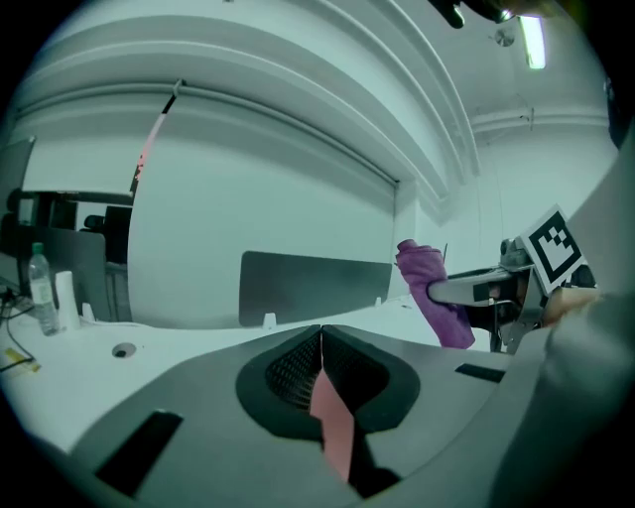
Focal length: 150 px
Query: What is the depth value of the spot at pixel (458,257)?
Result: 153 centimeters
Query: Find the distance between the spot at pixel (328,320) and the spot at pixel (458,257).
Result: 204 centimeters
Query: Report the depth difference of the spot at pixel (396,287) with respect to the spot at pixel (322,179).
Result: 40 centimeters
